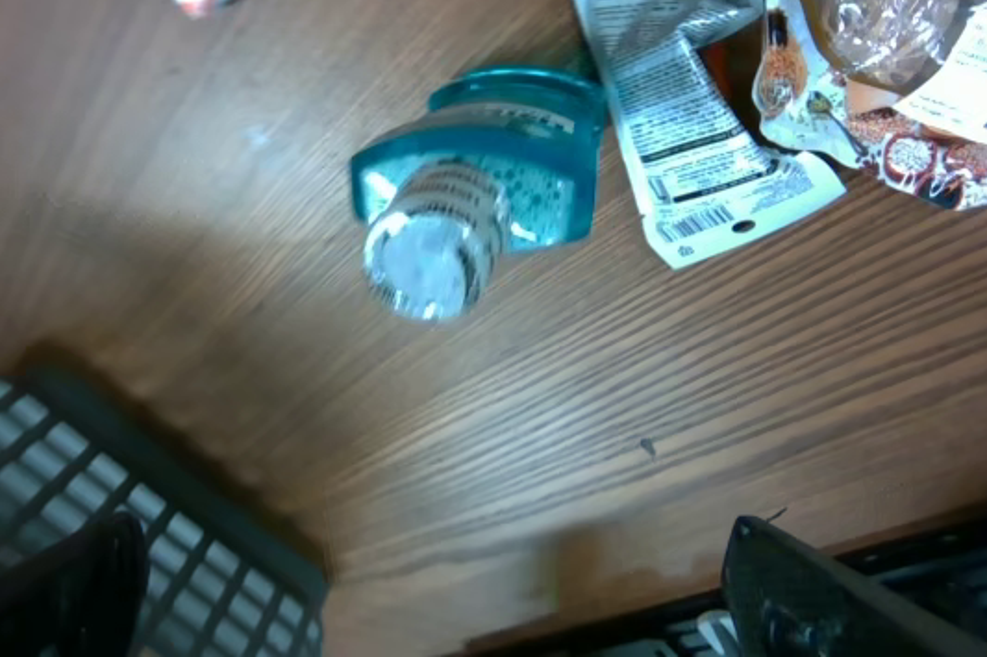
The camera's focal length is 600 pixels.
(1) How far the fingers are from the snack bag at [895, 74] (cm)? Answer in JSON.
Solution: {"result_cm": 23.9}
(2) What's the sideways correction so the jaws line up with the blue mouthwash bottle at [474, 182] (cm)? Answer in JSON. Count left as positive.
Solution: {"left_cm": -1.0}
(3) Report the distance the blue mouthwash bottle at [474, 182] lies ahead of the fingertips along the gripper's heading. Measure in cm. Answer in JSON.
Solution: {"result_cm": 7.9}
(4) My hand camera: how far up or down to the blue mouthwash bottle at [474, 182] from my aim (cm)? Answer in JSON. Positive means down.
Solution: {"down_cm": -4.1}
